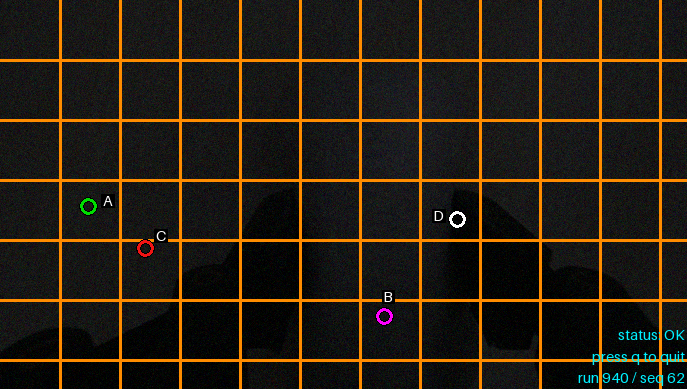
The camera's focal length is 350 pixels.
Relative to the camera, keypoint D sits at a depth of 3.5 inches.
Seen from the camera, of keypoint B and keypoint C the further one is keypoint C.
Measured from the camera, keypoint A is 4.5 inches away.
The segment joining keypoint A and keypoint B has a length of 4.1 inches.
